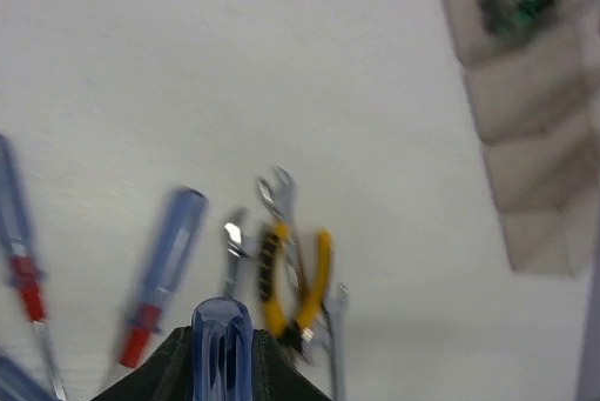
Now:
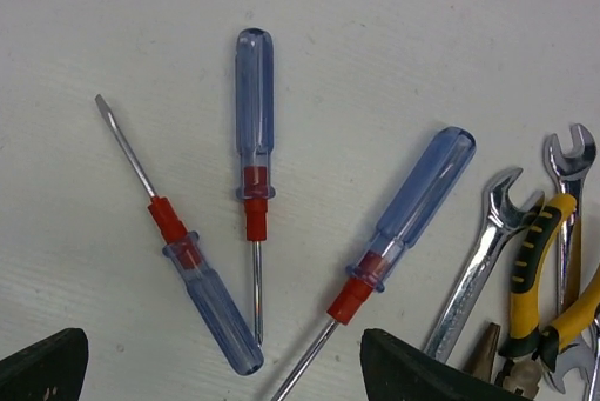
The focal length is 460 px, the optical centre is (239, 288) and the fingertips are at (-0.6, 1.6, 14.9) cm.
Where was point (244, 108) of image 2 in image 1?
out of view
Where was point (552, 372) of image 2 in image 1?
[302, 353]
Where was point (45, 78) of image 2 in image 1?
out of view
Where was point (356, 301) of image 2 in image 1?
[139, 347]
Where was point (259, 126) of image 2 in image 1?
[13, 220]
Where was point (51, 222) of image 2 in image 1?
out of view
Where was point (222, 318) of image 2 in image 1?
[25, 399]
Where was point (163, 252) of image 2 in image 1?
out of view
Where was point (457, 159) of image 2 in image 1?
[194, 212]
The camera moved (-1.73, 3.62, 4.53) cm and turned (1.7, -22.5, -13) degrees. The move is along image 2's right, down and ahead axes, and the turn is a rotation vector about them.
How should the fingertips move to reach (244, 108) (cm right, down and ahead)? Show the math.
Match in image 1: out of view, so can't triangulate
Estimated depth ≈ 22.4 cm
Right of the camera = (x - centre x) · depth / focal length = (244 - 239) · 22.4 / 460 = 0.2 cm
Down from the camera = (y - centre y) · depth / focal length = (108 - 288) · 22.4 / 460 = -8.8 cm
From the fingertips = (right, down, depth) - fingertips = (0.2, -8.8, 22.4) - (-0.6, 1.6, 14.9) = (0.8, -10.4, 7.5) cm
Would closing now pinch that exact spot? no
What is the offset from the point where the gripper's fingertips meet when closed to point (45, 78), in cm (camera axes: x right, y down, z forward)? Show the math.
Match in image 1: out of view, so can't triangulate
Estimated depth ≈ 22.3 cm
Right of the camera ≈ -9.6 cm
Down from the camera ≈ -10.3 cm
From the fingertips = (right, down, depth) - fingertips = (-9.6, -10.3, 22.3) - (-0.6, 1.6, 14.9) = (-9.0, -11.9, 7.4) cm
Would closing now pinch that exact spot? no
